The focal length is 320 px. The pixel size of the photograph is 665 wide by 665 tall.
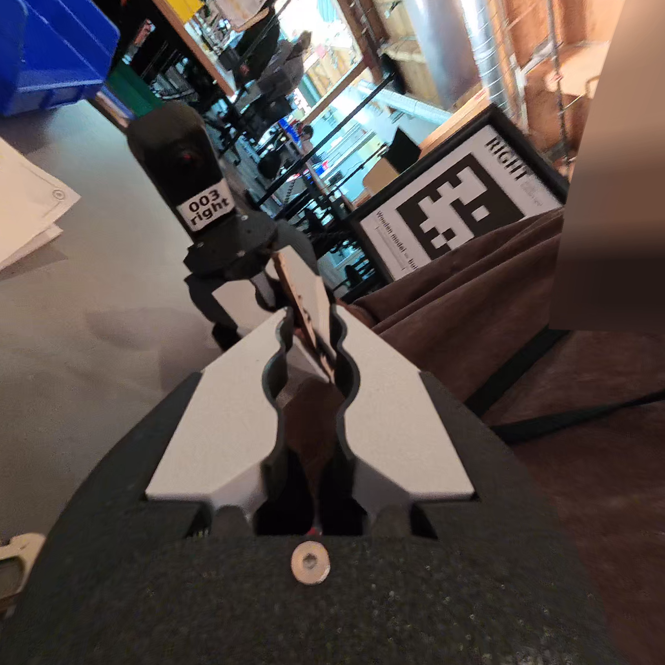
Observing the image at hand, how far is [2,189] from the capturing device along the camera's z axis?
0.631 ft

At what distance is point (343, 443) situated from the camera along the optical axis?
0.073 metres

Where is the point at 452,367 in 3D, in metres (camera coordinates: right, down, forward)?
(0.115, 0.035, 0.313)

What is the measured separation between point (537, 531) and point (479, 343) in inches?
10.87

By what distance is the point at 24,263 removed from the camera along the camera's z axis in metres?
0.208

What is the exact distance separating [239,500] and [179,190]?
20.6cm

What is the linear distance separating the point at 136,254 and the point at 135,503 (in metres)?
0.325

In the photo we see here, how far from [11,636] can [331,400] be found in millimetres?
288

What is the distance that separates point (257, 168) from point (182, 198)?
17.981 ft

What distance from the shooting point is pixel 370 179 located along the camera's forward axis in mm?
2440

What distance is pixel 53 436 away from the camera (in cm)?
16.2

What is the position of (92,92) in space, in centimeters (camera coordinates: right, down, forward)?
(-28.1, -27.9, 36.3)

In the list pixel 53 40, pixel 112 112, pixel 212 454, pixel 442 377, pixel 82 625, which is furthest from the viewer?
pixel 112 112

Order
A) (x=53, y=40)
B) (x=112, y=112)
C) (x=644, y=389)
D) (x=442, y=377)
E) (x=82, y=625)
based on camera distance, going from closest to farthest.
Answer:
(x=82, y=625) → (x=644, y=389) → (x=442, y=377) → (x=53, y=40) → (x=112, y=112)

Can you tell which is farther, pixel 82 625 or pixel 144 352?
pixel 144 352

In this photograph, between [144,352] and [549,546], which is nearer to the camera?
[549,546]

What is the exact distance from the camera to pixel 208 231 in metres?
0.247

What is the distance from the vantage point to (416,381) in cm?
9.4

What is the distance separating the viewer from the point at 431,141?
3.942 metres

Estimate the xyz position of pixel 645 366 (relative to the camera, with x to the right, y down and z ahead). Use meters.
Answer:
(0.221, 0.025, 0.237)

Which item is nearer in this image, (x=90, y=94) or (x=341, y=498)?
(x=341, y=498)

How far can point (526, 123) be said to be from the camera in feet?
12.703

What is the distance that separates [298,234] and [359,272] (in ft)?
9.598
